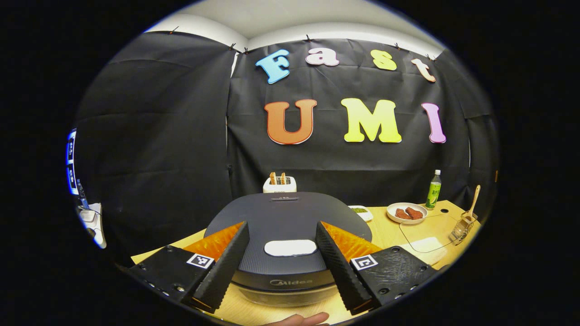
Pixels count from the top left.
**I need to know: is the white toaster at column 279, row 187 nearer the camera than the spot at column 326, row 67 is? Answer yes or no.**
yes

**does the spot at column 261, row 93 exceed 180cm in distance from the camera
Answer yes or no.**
no

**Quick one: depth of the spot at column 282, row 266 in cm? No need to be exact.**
roughly 10cm

